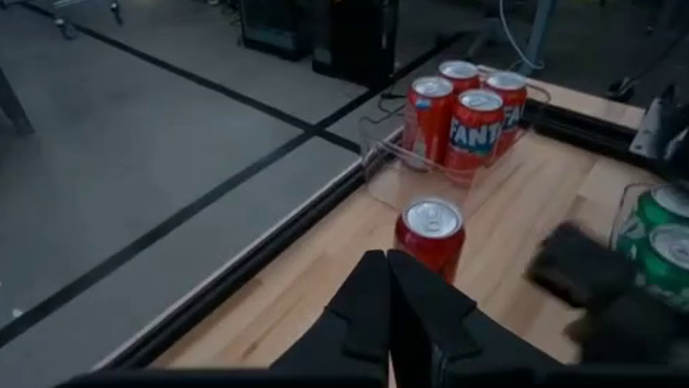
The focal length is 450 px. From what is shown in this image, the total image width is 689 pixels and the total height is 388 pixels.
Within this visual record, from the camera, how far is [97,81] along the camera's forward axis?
286.3cm

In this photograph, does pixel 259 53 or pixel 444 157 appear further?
pixel 259 53

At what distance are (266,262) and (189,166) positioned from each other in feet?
5.757

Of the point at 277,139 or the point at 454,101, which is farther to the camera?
the point at 277,139

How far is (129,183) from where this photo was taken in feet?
6.745

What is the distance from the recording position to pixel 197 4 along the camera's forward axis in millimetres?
4034

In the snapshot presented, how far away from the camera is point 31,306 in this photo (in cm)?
152.8

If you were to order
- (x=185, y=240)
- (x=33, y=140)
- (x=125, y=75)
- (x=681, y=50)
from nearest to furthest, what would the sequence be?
(x=185, y=240)
(x=33, y=140)
(x=125, y=75)
(x=681, y=50)

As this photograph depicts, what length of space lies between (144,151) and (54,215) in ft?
1.735

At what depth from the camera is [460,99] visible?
0.585m

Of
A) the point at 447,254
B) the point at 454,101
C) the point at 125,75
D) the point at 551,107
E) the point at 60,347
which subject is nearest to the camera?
the point at 447,254

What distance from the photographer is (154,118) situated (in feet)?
8.242

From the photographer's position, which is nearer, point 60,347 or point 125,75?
point 60,347

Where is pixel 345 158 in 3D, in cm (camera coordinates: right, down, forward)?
(0.5, -17.3, 221.0)

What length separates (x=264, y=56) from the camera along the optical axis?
124.93 inches

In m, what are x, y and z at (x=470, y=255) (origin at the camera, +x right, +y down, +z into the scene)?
(0.152, 0.075, 0.546)

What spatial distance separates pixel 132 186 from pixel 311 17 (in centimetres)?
170.1

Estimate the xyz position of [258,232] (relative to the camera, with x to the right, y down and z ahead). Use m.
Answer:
(-0.347, 0.154, 1.808)

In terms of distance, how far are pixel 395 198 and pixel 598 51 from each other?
337.1 centimetres

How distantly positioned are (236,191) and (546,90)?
4.760ft

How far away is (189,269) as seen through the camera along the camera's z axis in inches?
65.34

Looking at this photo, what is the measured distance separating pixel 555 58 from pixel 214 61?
2.400 metres

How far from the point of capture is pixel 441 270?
0.424 m
